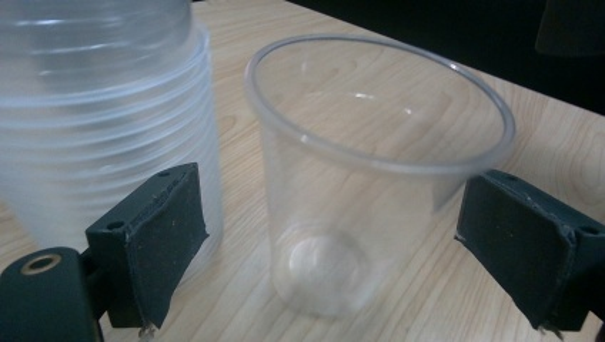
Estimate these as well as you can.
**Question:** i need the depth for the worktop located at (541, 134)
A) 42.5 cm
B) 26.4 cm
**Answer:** B

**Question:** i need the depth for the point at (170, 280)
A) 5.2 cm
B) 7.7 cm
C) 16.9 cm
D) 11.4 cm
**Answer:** B

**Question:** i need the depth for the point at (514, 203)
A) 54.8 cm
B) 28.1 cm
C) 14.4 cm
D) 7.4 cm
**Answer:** D

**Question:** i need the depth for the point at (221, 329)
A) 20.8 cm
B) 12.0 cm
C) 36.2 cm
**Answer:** B

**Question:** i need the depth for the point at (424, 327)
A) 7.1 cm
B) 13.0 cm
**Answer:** B

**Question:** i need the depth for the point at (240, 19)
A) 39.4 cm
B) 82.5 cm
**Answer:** A

